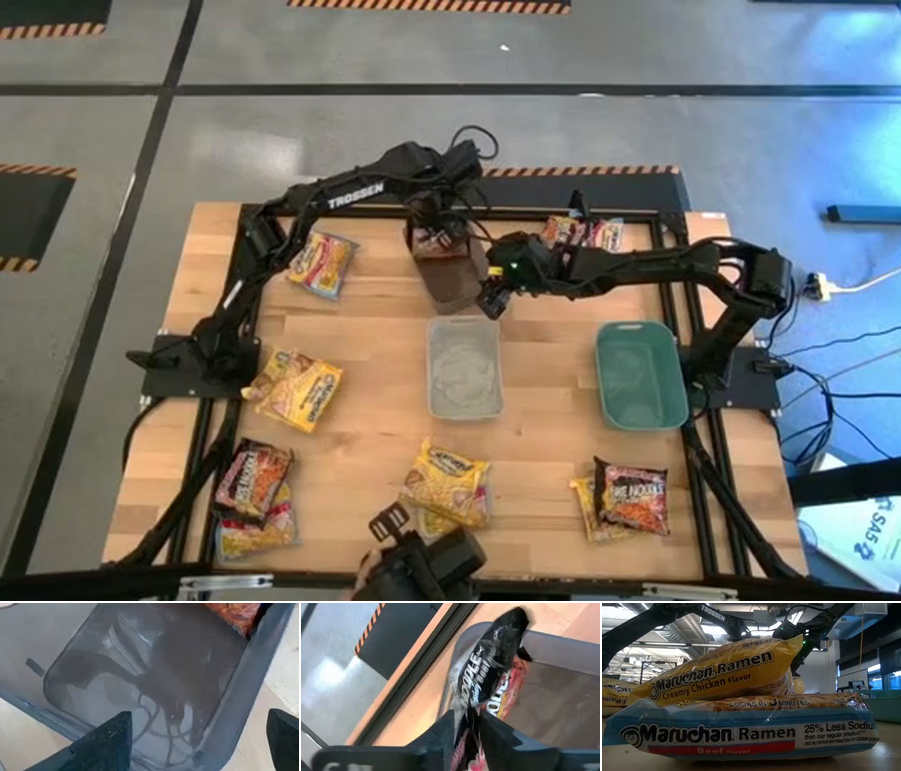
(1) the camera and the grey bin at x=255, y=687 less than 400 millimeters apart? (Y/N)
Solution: Y
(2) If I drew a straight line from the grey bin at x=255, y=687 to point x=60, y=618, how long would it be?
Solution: About 155 millimeters apart.
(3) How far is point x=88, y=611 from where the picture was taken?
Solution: I'd say 221 millimeters.
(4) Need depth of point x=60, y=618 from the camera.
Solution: That's 220 millimeters.
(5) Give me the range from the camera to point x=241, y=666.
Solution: It's 196 millimeters away.
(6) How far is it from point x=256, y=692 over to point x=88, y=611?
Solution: Around 141 millimeters, point to point.
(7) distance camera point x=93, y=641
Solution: 211 millimeters.
